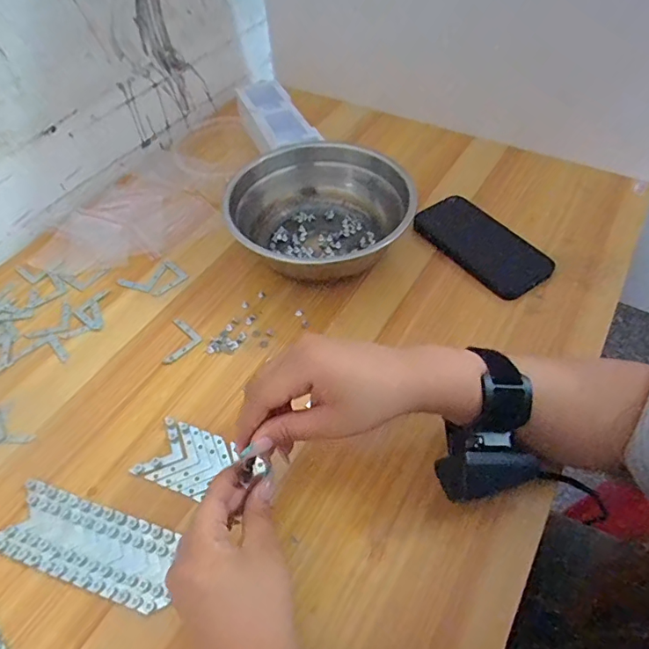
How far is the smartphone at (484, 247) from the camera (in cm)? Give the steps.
Opposite edges: (429, 206), (536, 286)
Real span across the line of sight ≈ 14.3 cm
Apparent span = sqrt((536 - 429)^2 + (286 - 206)^2) = 134 px
Focal length ≈ 490 px
Depth = focal length * real span / apparent span = 490 * 14.3 / 134 = 52.3 cm
